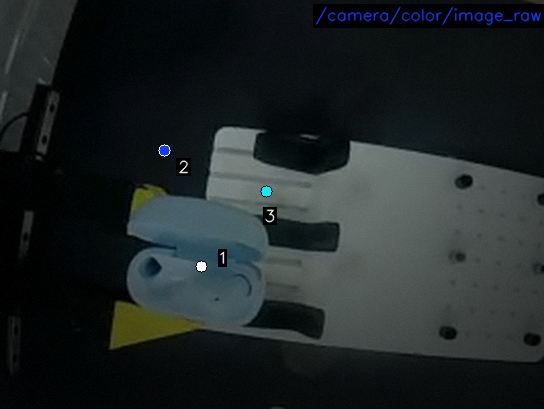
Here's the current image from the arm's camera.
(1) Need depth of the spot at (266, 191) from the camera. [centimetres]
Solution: ~32.8 cm
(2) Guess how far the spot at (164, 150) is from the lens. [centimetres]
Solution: ~34.5 cm
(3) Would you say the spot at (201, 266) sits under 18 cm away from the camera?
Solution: yes
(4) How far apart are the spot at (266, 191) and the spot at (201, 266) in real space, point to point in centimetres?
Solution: ~18.5 cm
